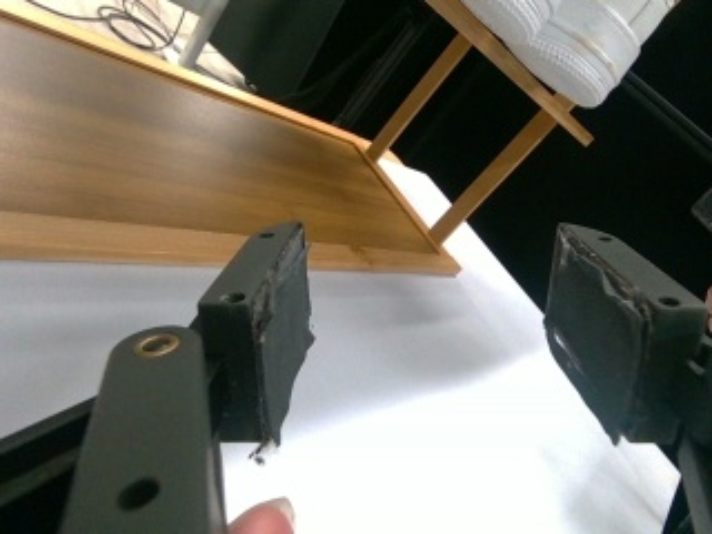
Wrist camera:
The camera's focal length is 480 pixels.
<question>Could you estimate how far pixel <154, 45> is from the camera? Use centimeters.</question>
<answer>about 204.3 cm</answer>
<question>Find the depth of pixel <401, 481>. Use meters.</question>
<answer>about 0.256 m</answer>
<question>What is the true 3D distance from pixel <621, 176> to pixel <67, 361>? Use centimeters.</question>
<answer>about 125.0 cm</answer>
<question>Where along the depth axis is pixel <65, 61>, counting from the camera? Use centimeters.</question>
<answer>about 33.1 cm</answer>
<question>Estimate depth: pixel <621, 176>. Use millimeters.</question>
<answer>about 1144 mm</answer>
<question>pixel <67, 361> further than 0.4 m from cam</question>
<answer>no</answer>
